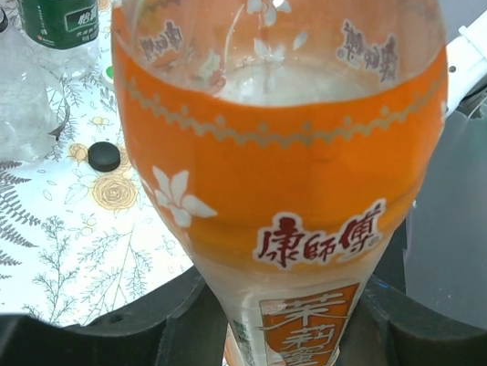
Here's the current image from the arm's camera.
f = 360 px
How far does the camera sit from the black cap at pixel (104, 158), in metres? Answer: 0.356 m
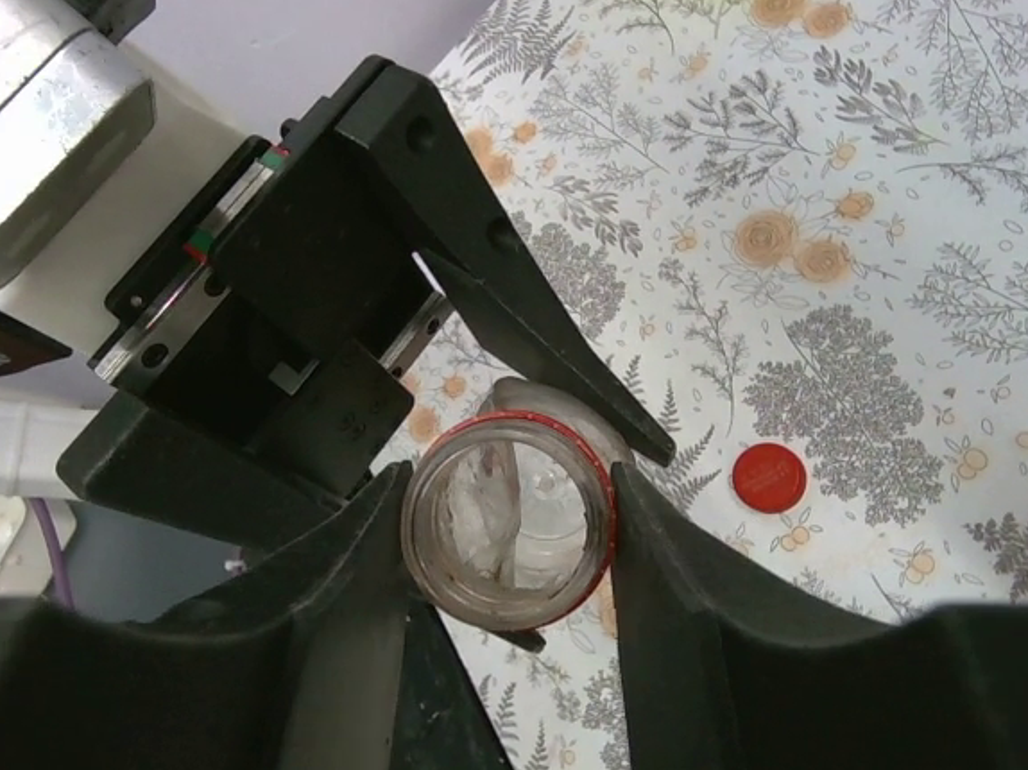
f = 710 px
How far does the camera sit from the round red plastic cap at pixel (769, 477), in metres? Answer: 0.400 m
